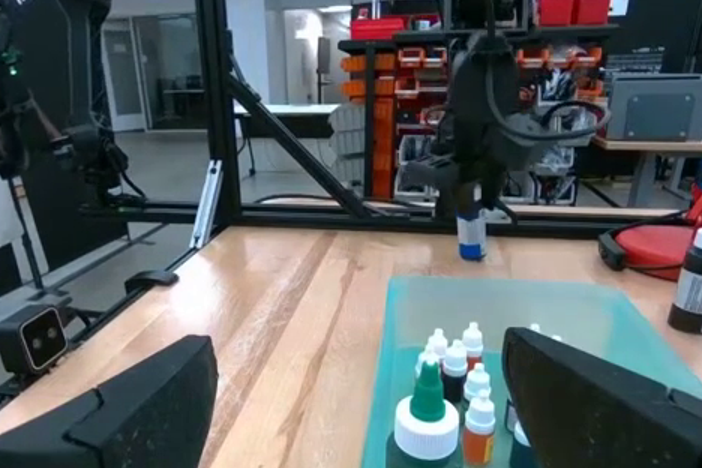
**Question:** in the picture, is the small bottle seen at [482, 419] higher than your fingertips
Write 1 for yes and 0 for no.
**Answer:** 0.

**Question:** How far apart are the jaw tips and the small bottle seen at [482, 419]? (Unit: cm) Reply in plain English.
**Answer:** The gap from the gripper tips to the small bottle seen at [482, 419] is around 21.6 cm.

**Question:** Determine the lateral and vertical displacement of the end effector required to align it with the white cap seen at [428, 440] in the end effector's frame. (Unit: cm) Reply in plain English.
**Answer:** Getting the TCP in line with the white cap seen at [428, 440] takes 3.8 cm right and 8.8 cm down.

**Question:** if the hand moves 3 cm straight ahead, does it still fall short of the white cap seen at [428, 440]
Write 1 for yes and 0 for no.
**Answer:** 1

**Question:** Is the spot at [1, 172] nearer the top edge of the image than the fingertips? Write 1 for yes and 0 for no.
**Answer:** 1.

